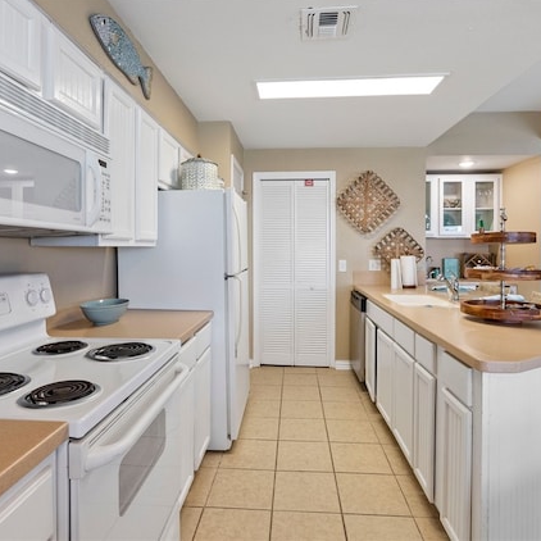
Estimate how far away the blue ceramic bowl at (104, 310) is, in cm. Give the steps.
Opposite edges: (80, 309), (129, 302)
True size ≈ 23.4 cm
Size in the image = sqrt((129 - 80)^2 + (309 - 302)^2) = 49 px
Focal length ≈ 360 px
Depth = focal length * true size / size in the image = 360 * 23.4 / 49 = 171.9 cm
